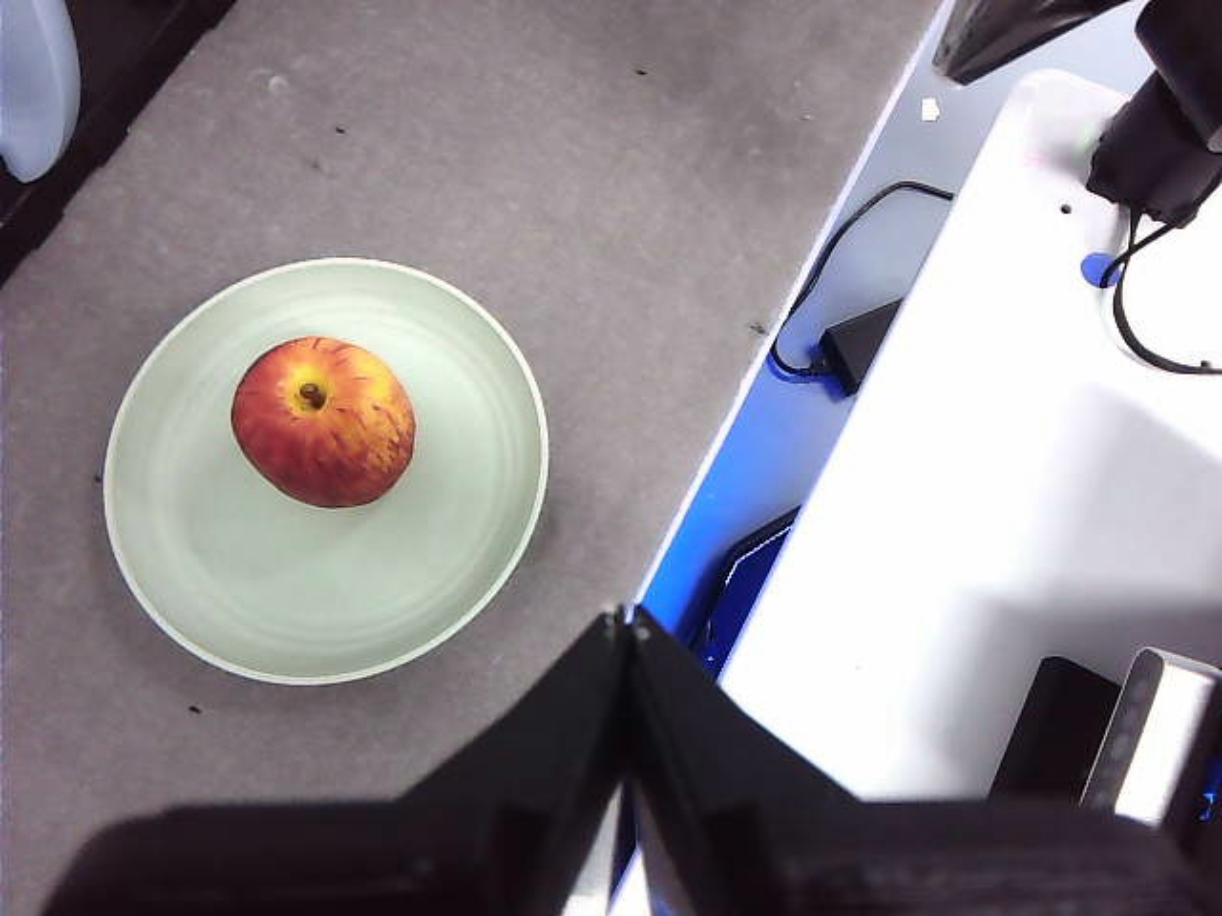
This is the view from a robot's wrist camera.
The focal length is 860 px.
### From this photo, how wide is the green plate? Reply in plain English.
About 19.8 centimeters.

### From this photo, how wide is the apple? Reply in plain English.
About 7.7 centimeters.

### Depth of the apple from the viewer? Reply in plain English.
About 36.1 centimeters from the camera.

